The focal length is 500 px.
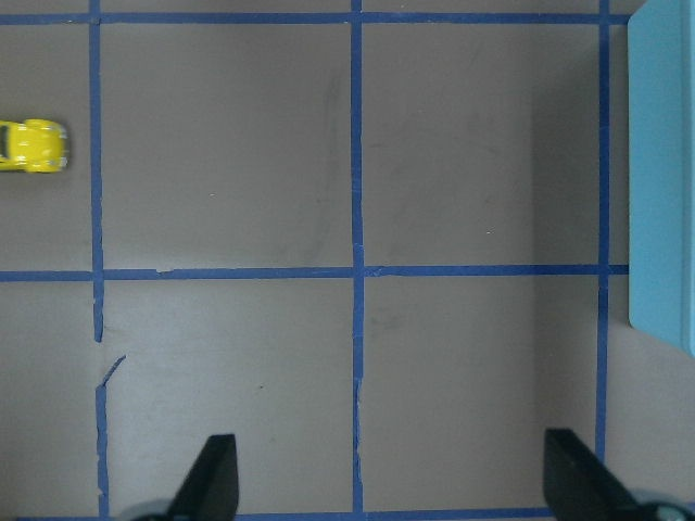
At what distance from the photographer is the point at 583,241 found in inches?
19.21

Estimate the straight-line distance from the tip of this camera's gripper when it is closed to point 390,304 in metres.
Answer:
0.327

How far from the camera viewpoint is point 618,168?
0.486 m

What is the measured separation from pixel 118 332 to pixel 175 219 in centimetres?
12.1

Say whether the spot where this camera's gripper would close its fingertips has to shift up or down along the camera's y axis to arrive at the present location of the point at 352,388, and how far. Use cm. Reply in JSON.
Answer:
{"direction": "down", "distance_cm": 6.7}

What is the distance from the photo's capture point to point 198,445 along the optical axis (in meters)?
0.486

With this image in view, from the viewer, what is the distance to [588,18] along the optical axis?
1.571ft

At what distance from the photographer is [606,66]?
0.481 m

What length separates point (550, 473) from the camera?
0.142 metres

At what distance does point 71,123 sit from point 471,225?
0.391 m

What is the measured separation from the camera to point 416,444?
0.492 meters

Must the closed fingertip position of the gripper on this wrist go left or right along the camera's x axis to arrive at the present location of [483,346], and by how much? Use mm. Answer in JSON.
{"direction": "right", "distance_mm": 116}

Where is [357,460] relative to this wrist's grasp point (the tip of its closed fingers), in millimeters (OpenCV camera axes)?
(-7, 140, 333)

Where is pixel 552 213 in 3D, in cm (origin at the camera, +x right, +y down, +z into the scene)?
(19.2, -4.2, 48.6)

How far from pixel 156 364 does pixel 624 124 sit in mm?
507

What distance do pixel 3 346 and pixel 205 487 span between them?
1.545ft

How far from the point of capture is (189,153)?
47.4 cm

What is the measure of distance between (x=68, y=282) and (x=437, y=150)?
1.221 ft

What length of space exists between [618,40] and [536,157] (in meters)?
0.137

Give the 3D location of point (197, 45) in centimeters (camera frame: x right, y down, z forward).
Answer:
(-14.7, -19.9, 46.9)

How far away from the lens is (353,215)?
481mm

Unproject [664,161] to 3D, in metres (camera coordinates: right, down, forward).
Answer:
(0.265, -0.082, 0.427)
